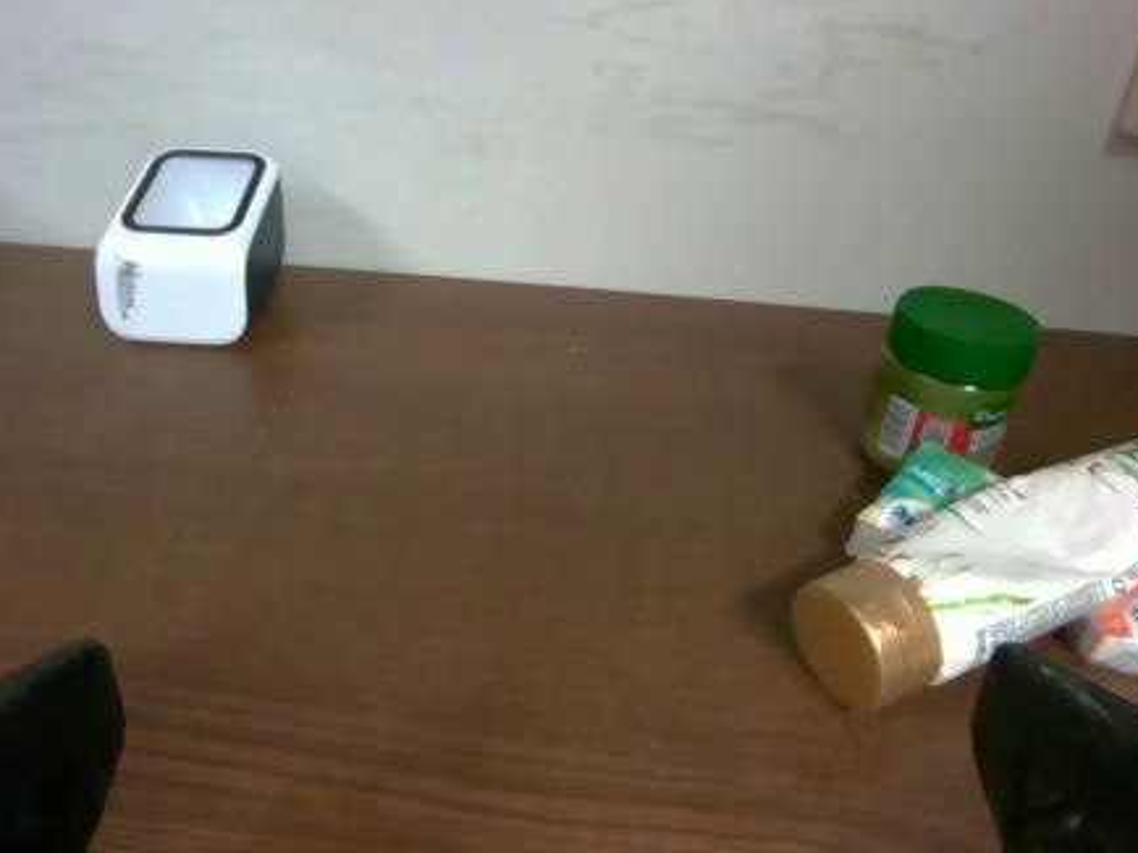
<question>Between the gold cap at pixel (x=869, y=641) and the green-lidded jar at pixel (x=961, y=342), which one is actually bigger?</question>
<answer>the green-lidded jar</answer>
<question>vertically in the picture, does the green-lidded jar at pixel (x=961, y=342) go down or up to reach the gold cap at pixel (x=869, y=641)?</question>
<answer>down</answer>
